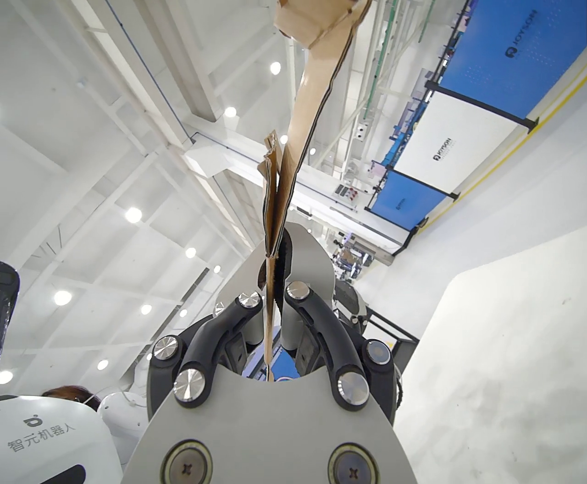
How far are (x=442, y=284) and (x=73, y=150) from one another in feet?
13.801

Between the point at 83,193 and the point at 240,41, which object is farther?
the point at 240,41

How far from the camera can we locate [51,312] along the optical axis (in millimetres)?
2972

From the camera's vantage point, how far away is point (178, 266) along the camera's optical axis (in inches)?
177.90

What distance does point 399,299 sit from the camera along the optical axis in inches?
111.00

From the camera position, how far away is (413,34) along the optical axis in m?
3.714

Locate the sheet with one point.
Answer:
[294,151]

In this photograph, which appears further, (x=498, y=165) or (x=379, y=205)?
(x=379, y=205)

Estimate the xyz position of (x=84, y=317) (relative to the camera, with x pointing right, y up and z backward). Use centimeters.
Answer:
(-311.7, -131.9, -339.9)

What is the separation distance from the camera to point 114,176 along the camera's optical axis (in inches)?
116.60

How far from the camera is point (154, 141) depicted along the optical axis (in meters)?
3.178

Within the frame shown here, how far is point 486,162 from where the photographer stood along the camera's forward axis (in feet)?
8.201

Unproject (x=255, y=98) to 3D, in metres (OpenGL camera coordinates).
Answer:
(-0.467, 2.481, -3.942)

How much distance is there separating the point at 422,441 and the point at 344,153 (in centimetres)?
622.5

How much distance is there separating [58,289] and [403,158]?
516.1cm

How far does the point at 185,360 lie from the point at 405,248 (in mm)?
4514

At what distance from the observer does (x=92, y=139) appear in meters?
2.563
